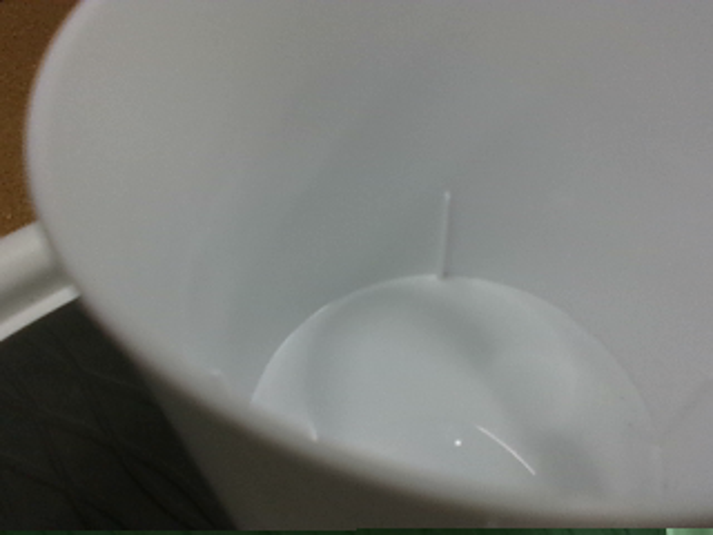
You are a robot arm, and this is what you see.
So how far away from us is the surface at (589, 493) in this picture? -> 101 mm, roughly.
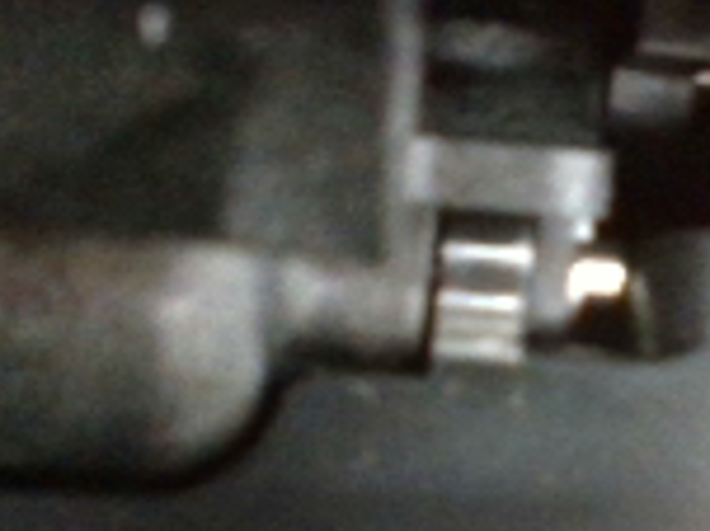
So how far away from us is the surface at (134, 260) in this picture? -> 66 mm, roughly.
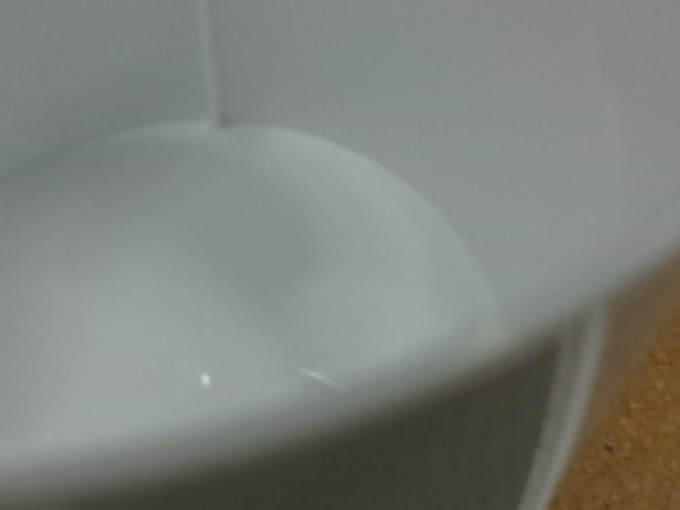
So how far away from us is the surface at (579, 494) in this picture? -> 412 mm, roughly.
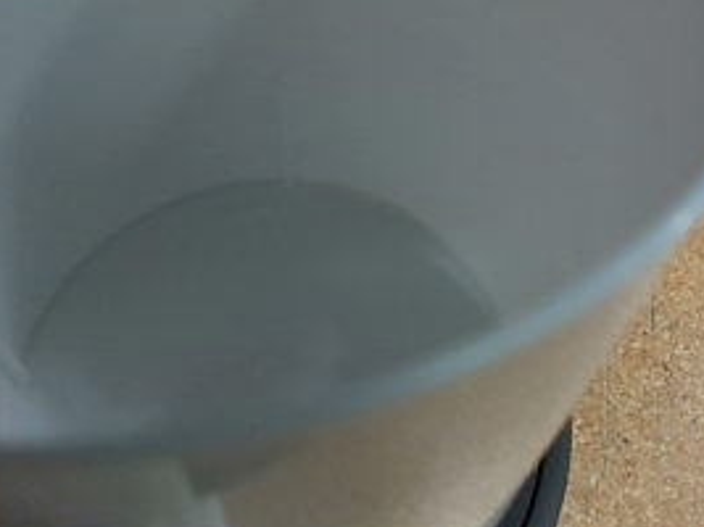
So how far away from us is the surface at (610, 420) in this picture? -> 181 mm, roughly.
